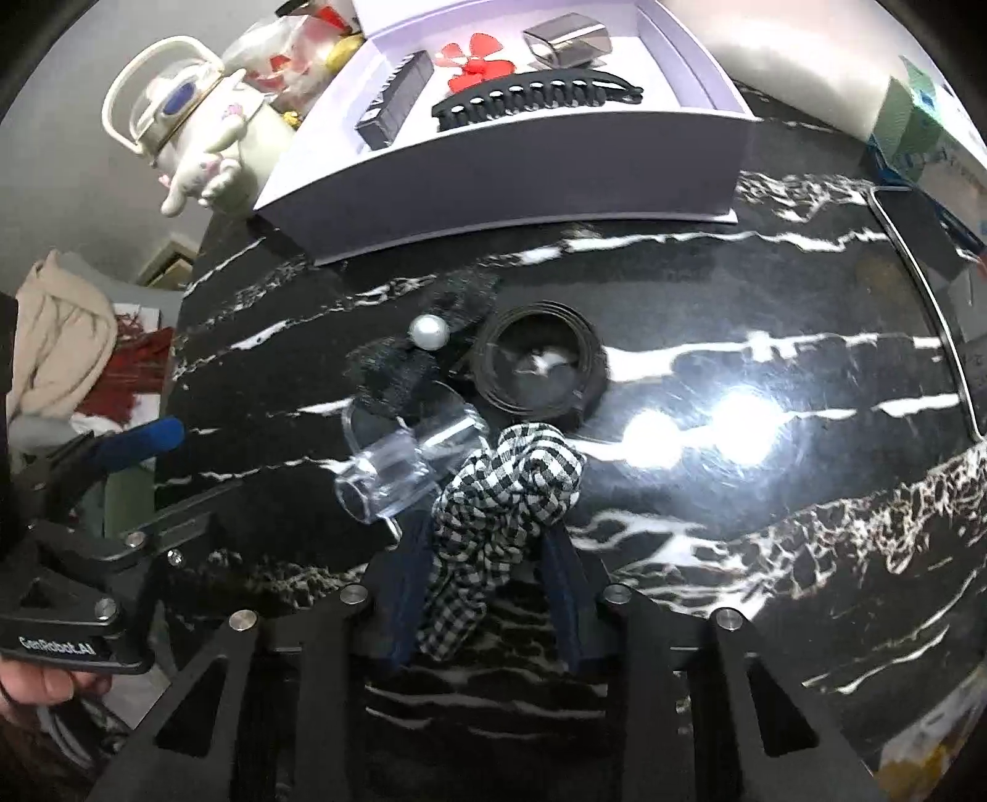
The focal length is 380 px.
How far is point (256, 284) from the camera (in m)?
0.221
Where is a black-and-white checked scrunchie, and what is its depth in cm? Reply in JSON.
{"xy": [512, 491], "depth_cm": 10.6}
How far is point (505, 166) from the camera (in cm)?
12.4
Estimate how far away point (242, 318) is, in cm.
21.8
